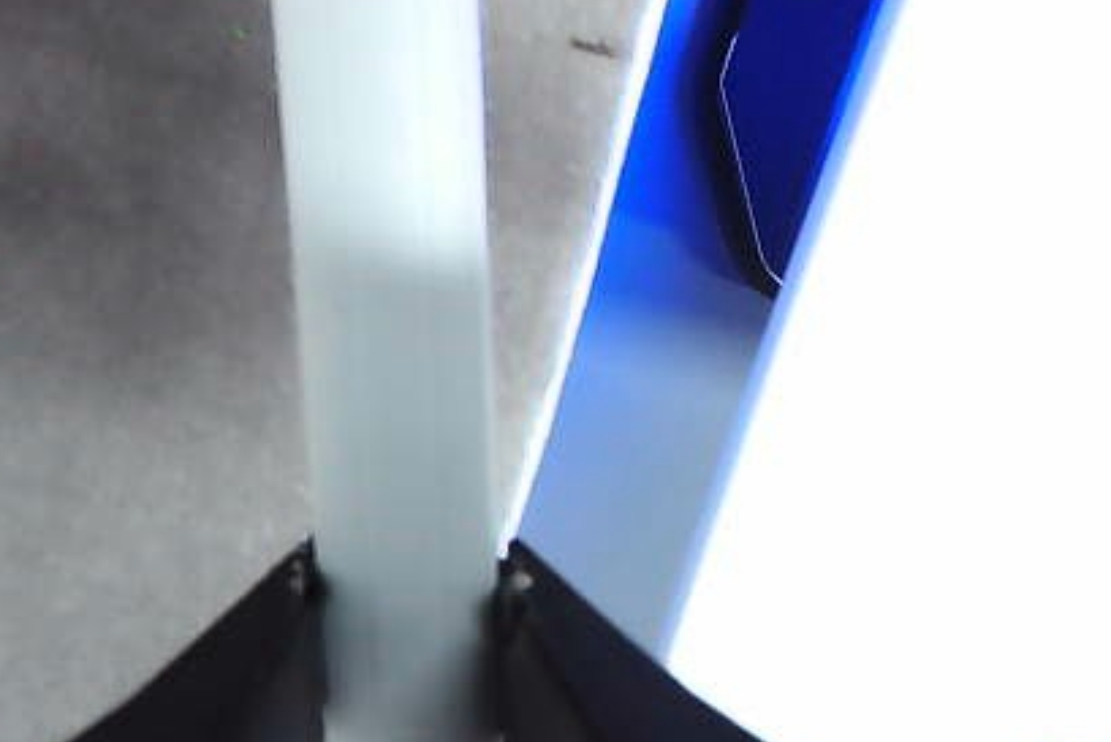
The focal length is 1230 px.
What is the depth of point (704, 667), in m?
0.255
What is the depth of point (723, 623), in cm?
25.3
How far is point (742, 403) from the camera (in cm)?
24.7
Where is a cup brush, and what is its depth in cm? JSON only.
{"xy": [392, 226], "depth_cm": 11.2}
